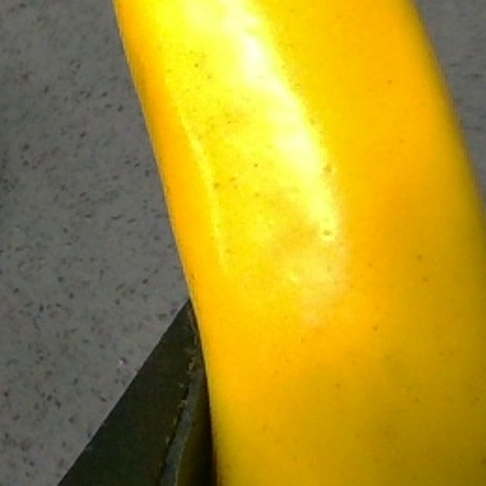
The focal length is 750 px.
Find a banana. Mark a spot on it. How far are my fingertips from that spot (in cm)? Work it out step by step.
Where the fingertips would meet: at (319, 314), depth: about 10.0 cm
Banana: at (337, 245), depth: about 7.0 cm
Forward = object depth - fingertip depth = 7.0 - 10.0 = -3.0 cm
Right of the fingertips: about -0.1 cm
Down from the fingertips: about -1.3 cm
Distance = sqrt(forward^2 + right^2 + down^2) = sqrt((-3.0)^2 + (-0.1)^2 + (-1.3)^2) = 3.3 cm
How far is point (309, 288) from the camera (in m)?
0.070
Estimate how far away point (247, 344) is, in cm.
7.2
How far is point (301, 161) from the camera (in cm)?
7.3
